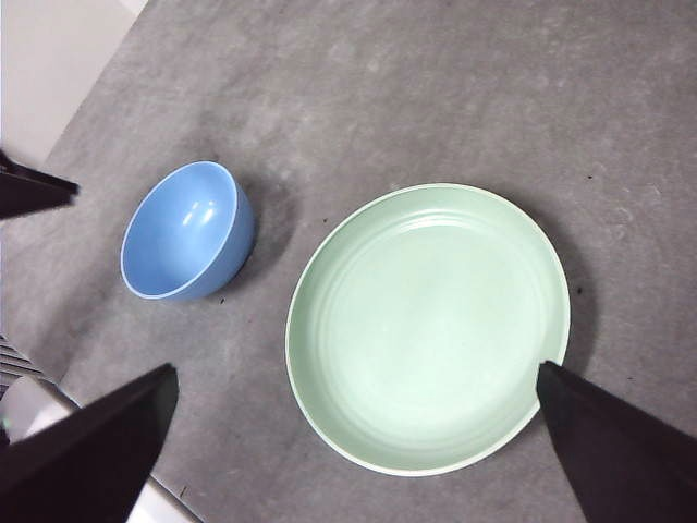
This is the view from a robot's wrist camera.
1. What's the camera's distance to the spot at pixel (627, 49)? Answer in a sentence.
The camera sees the spot at pixel (627, 49) at a depth of 0.362 m.
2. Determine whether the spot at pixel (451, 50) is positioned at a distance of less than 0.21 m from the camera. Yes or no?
No.
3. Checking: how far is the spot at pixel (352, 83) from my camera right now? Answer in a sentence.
The z-distance from the camera to the spot at pixel (352, 83) is 0.490 m.
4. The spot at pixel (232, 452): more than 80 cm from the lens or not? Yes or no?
No.
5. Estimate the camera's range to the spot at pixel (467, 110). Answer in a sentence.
Along the camera's viewing axis, the spot at pixel (467, 110) is 0.409 m out.
